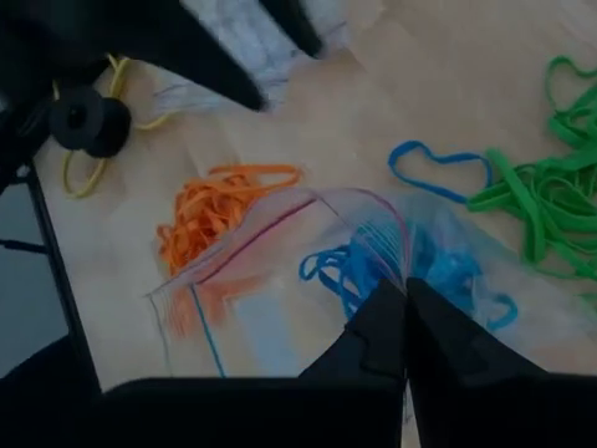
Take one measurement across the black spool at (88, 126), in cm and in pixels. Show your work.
Physical size ≈ 5.7 cm
Edges: (81, 149), (99, 94)
Size in the image = √((99 - 81)² + (149 - 94)²) = 58 px
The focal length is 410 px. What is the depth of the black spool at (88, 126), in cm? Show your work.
Depth = focal length · physical size / size in the image = 410 · 5.7 / 58 = 40.3 cm
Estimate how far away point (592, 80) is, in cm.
24.3
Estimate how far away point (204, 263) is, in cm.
34.3
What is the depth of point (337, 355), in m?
0.064
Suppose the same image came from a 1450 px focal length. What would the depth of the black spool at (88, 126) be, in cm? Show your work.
Depth = focal length · physical size / size in the image = 1450 · 5.7 / 58 = 142.5 cm
